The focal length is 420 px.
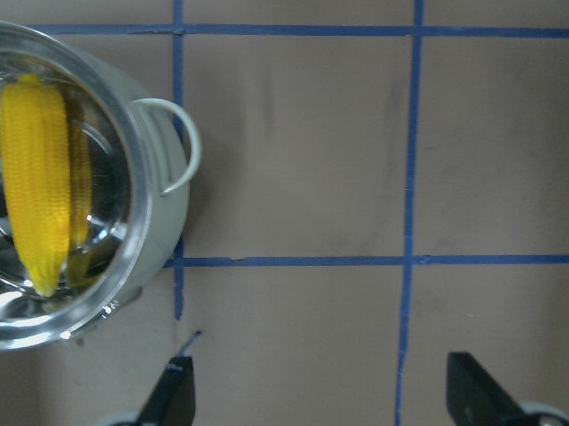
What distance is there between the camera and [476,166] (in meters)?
0.434

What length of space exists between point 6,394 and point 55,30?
38.6cm

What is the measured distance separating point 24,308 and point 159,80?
0.787 ft

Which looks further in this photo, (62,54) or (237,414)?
(237,414)

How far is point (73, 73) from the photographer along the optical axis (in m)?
0.293

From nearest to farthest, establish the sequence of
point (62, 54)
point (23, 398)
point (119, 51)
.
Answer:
point (62, 54)
point (119, 51)
point (23, 398)

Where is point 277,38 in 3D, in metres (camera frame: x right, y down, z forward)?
(-0.007, -0.175, 0.415)

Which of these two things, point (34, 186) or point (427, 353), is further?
point (427, 353)

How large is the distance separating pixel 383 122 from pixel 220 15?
0.194 meters

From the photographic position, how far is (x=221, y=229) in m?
0.435

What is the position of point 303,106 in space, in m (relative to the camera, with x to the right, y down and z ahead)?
(0.019, -0.109, 0.423)

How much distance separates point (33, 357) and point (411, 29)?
52.4 centimetres

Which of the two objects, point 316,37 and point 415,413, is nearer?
point 316,37

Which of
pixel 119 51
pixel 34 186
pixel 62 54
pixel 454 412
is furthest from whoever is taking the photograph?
pixel 119 51

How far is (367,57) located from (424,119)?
85 mm

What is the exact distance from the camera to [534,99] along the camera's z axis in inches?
16.85

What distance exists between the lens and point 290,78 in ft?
1.377

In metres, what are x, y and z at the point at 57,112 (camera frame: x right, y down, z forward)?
(-0.176, -0.078, 0.323)

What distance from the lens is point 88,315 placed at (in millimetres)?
307

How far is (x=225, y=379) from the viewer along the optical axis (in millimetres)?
453

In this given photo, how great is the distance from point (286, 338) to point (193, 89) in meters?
0.279

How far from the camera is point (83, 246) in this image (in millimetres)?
383

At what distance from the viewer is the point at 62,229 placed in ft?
1.064
